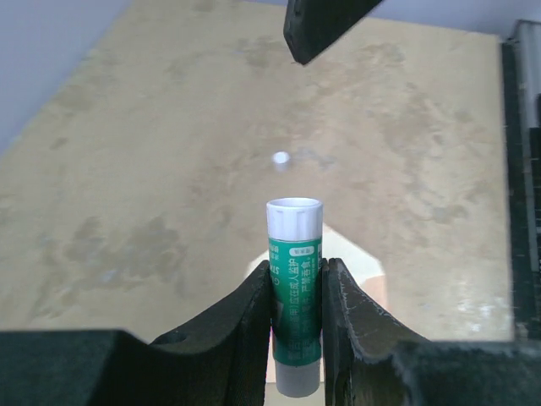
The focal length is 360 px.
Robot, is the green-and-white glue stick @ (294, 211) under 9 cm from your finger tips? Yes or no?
yes
